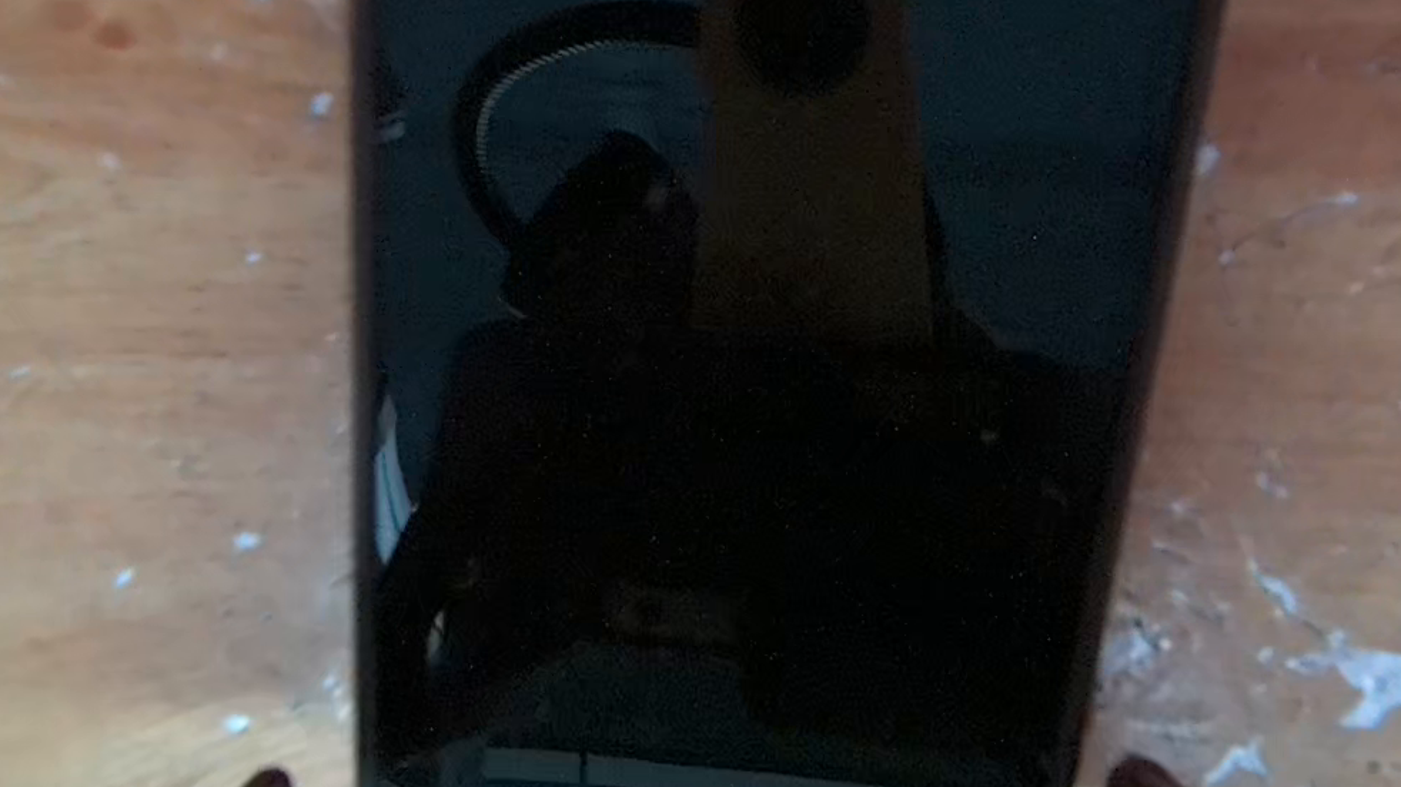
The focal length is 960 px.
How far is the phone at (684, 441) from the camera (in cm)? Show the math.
Real size ≈ 8.0 cm
Edge pixels: (353, 420), (1128, 471)
Size in pixels = sqrt((1128 - 353)^2 + (471 - 420)^2) = 777 px
Depth = focal length * real size / size in pixels = 960 * 8.0 / 777 = 9.9 cm
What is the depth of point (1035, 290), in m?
0.09
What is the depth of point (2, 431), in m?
0.11
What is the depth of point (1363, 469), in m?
0.10
